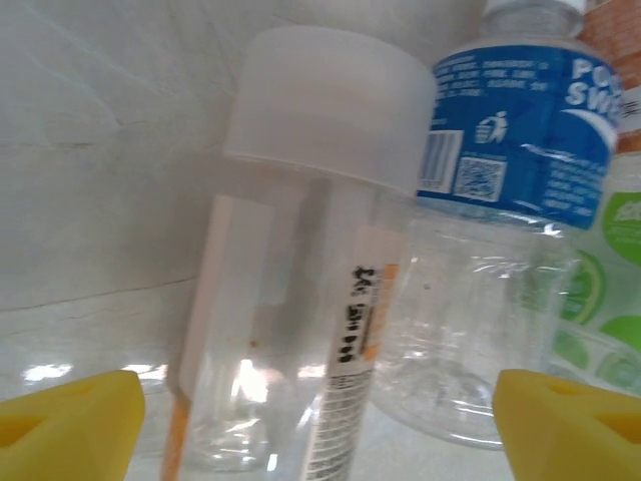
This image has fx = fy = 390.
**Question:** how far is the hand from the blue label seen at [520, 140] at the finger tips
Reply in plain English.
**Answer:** The Euclidean distance from the gripper fingertips to the blue label seen at [520, 140] is 8.7 cm.

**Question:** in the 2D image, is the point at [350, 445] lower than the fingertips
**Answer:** Yes.

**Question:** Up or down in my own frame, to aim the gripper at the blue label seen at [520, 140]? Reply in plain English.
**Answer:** To aim directly at the blue label seen at [520, 140], the end effector must shift, in its own frame, up.

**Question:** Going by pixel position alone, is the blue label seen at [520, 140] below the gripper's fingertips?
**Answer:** No.

